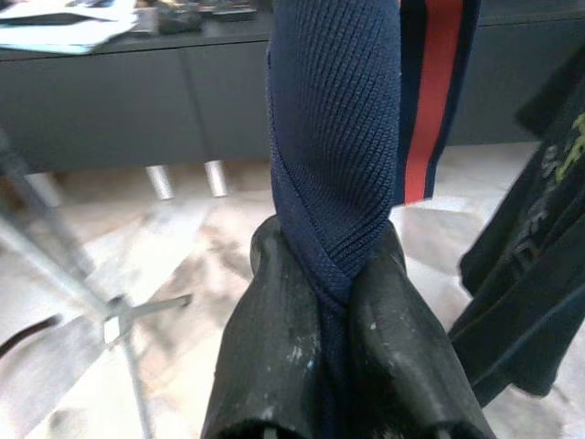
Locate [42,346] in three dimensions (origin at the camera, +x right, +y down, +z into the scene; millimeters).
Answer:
(-614, 305, 891)

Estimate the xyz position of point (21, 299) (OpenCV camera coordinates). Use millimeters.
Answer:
(-743, 213, 996)

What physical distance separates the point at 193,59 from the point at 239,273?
0.551 meters

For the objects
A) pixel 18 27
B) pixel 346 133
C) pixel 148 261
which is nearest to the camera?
pixel 346 133

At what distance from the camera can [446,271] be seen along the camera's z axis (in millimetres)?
969

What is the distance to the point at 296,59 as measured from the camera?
0.207ft

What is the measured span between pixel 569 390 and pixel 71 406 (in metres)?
1.046

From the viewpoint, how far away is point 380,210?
6.4 cm

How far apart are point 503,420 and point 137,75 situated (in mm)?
1077

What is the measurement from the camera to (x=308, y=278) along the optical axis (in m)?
0.066

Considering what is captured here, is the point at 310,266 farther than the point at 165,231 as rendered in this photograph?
No

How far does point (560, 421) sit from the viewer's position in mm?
709

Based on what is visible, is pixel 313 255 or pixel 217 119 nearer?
pixel 313 255

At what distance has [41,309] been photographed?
966 millimetres

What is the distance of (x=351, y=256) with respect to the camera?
6.6cm

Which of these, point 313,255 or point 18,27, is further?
point 18,27

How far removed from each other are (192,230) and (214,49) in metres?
0.544

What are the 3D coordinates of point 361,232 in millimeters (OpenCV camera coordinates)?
(12, 2, 65)

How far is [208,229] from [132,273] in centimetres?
25.5

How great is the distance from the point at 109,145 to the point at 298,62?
1.047 metres

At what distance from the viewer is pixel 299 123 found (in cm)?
6.5

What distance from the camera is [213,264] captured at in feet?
3.426

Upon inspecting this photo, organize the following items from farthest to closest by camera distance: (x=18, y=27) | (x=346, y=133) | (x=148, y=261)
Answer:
(x=148, y=261) > (x=18, y=27) > (x=346, y=133)
